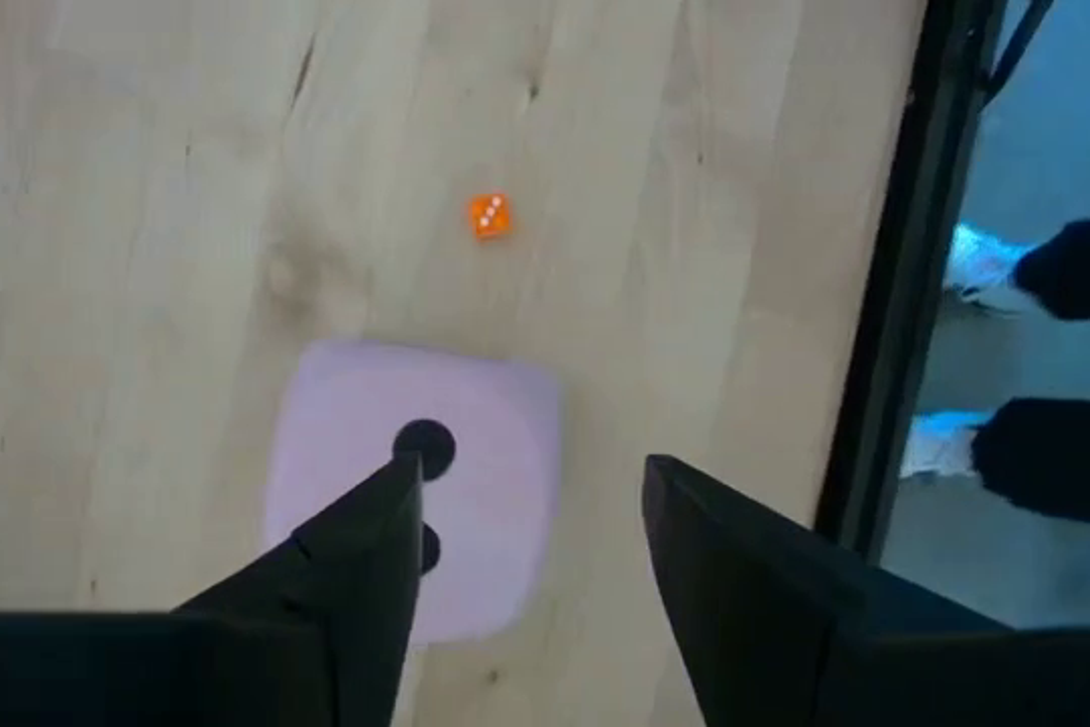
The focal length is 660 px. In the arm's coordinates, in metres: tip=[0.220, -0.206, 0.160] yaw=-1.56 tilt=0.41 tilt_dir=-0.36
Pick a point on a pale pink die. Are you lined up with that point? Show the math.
Pale pink die: pixel (491, 485)
Spot straight below the gripper: (432, 431)
Error right in the image ~ 0.025 m
Error up in the image ~ -0.023 m
Image right, in the arm's axes = (cos(yaw), sin(yaw)) = (cos(-1.56), sin(-1.56)) = (0.011, -1.000)
Image up, in the arm's axes = (-sin(yaw), cos(yaw)) = (1.000, 0.011)
Move = error right * image right + error up * image up = 0.025 * (0.011, -1.000) + (-0.023) * (1.000, 0.011) = (-0.023, -0.025) m
Target = tip + move = (0.220, -0.206) + (-0.023, -0.025) = (0.197, -0.231) m
Length of the move = sqrt((-0.023)**2 + (-0.025)**2) = 0.034 m
Lined up (within 0.02 m)? 0.034 >= 0.02, so no
